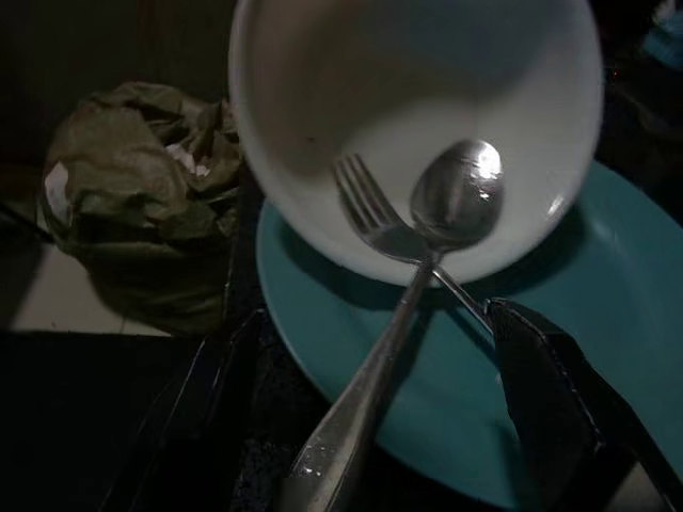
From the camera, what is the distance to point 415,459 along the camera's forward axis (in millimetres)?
129

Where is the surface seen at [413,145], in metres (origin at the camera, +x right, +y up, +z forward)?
(0.031, 0.045, 0.198)

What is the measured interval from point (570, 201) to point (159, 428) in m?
0.164

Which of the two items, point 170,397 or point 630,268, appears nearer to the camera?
point 170,397

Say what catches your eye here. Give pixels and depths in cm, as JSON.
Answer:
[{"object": "metal spoon", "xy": [428, 268], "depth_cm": 16.3}]

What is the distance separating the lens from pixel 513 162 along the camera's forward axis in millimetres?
189

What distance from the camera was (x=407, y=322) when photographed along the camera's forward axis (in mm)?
146

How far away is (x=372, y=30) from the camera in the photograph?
0.593 ft

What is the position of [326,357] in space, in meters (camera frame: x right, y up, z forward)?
(-0.007, -0.039, 0.149)

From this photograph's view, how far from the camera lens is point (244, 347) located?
92mm

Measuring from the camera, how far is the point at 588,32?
0.168m

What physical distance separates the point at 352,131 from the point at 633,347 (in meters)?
0.150

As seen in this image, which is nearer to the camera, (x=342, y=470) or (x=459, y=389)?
(x=342, y=470)

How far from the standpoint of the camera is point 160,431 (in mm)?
67

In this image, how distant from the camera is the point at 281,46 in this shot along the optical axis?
6.42 inches

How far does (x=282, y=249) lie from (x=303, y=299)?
2.4cm

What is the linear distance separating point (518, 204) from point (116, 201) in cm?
68.8

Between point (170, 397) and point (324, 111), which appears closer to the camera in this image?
point (170, 397)
